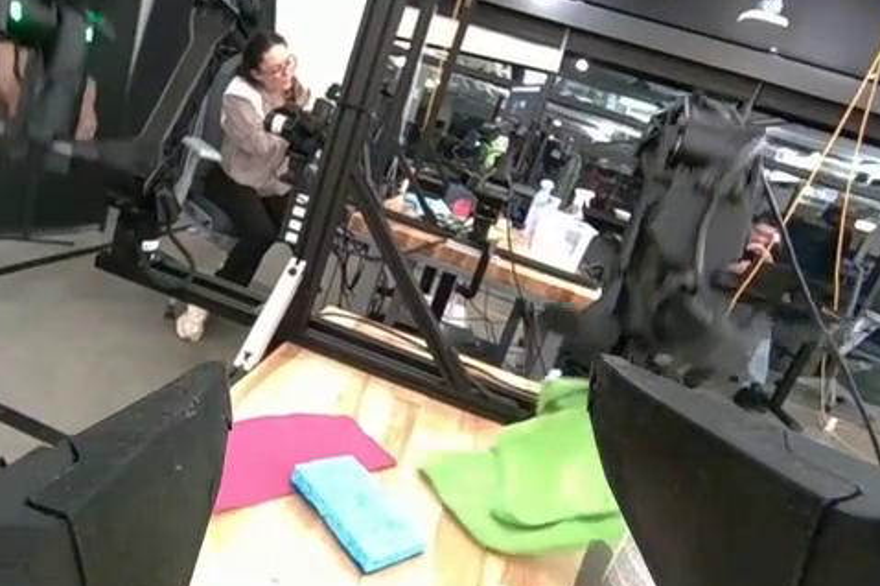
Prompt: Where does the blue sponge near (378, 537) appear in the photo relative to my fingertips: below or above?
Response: below

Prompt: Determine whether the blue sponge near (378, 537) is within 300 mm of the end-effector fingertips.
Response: no

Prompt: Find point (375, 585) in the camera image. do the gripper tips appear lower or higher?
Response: higher

